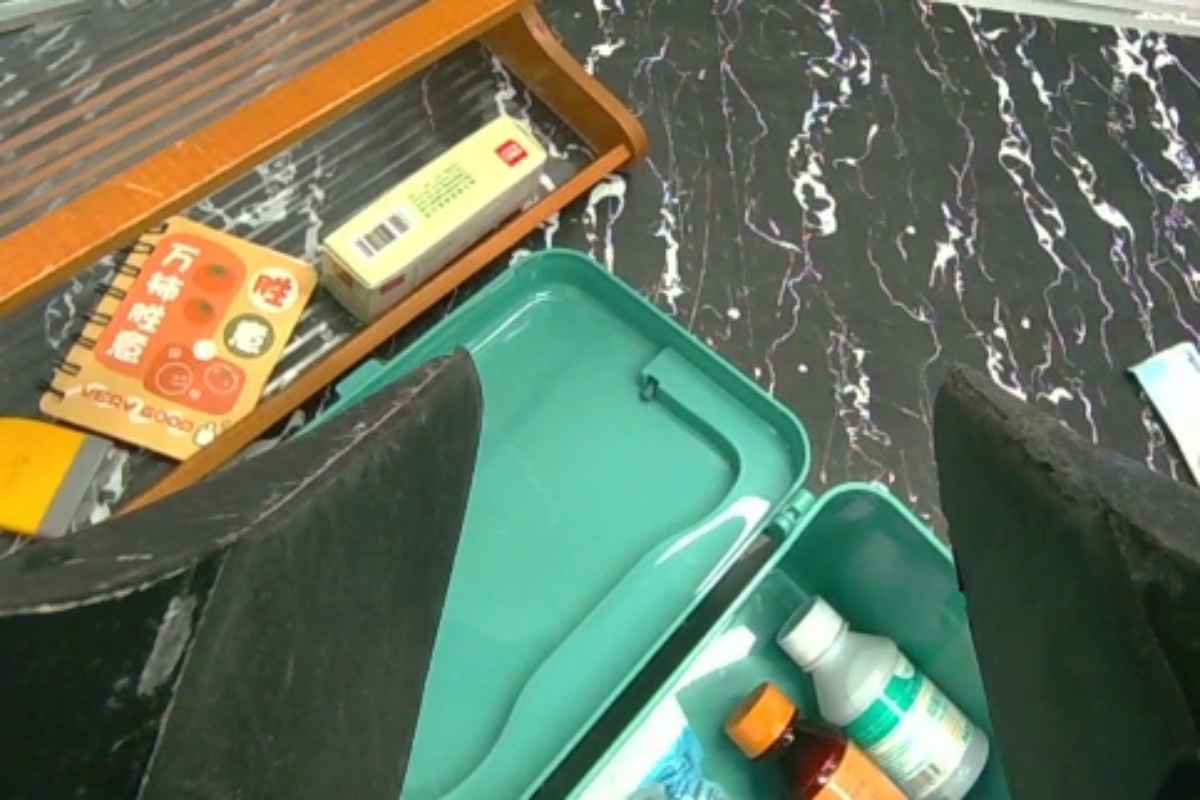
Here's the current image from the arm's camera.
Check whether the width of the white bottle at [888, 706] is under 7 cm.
yes
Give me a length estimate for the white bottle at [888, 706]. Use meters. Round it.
0.10 m
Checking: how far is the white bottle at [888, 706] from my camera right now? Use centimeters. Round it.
42 cm
